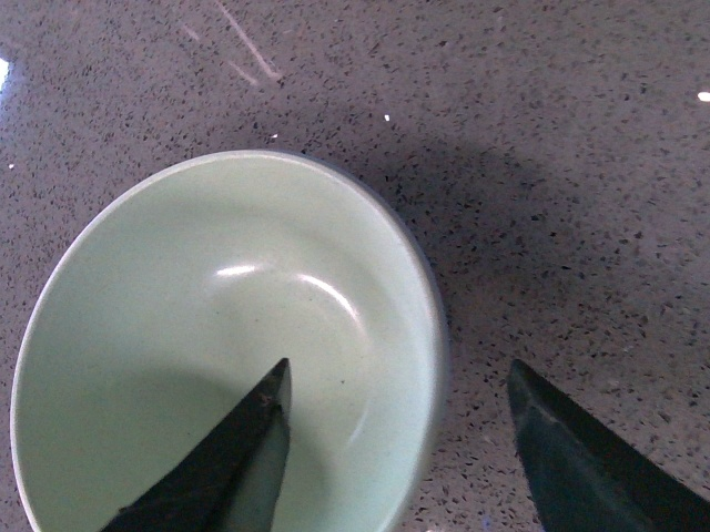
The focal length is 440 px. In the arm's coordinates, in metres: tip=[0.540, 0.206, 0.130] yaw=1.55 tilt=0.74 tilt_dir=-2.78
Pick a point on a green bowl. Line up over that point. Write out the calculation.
Green bowl: pixel (240, 261)
Going straight down, the gripper lands at: (440, 358)
Error right in the picture ≈ -0.084 m
Error up in the picture ≈ 0.040 m
Picture right, in the arm's axes = (cos(yaw), sin(yaw)) = (cos(1.55), sin(1.55)) = (0.021, 1.000)
Picture up, in the arm's axes = (-sin(yaw), cos(yaw)) = (-1.000, 0.021)
Move = error right × picture right + error up × picture up = -0.084 × (0.021, 1.000) + 0.040 × (-1.000, 0.021) = (-0.042, -0.083) m
Goal = tip + move = (0.540, 0.206) + (-0.042, -0.083) = (0.498, 0.123) m
Distance to move = √((-0.042)² + (-0.083)²) = 0.093 m
Lined up already (within 0.02 m)? 0.093 ≥ 0.02, so no
